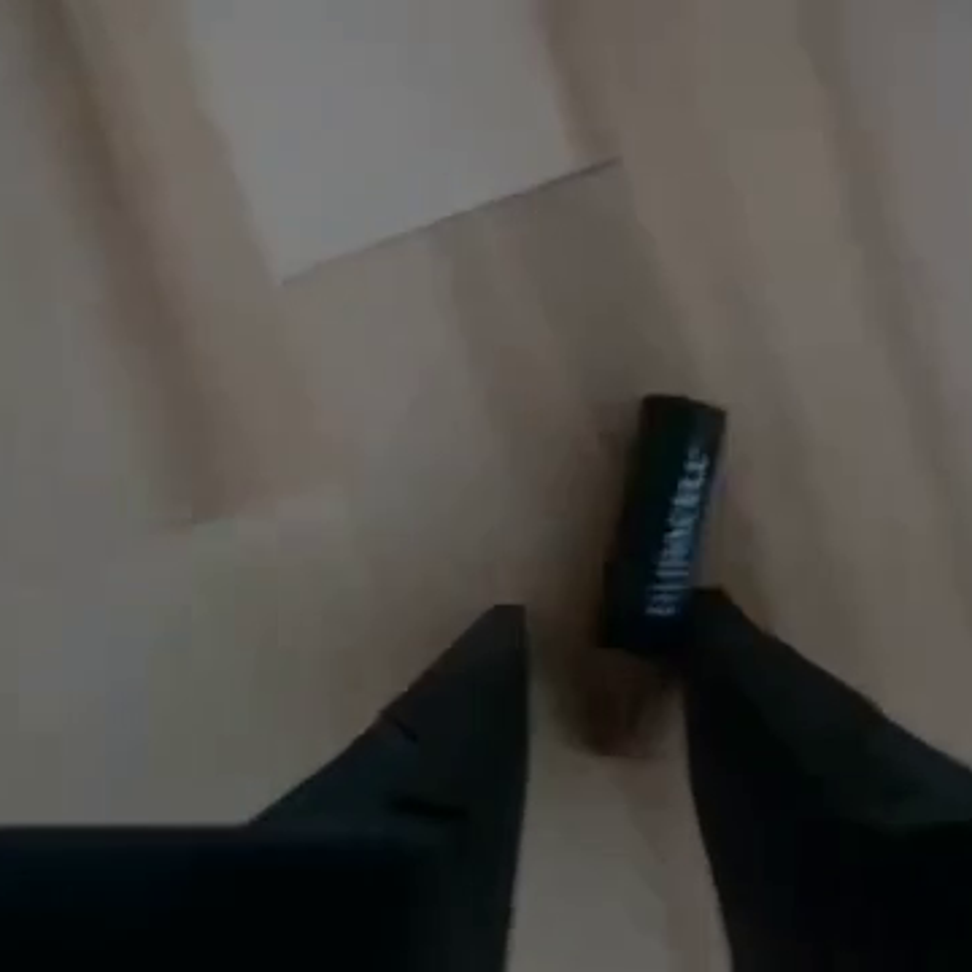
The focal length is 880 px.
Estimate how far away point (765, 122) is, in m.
0.084
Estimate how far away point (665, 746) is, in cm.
9.1
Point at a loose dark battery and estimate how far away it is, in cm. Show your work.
Location: (670, 514)
Edge pixels: (632, 651), (689, 398)
Apparent size = sqrt((689 - 632)**2 + (651 - 398)**2) = 259 px
Actual size ~ 2.6 cm
Depth = focal length * actual size / apparent size = 880 * 2.6 / 259 = 8.8 cm
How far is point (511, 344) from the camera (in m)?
0.088
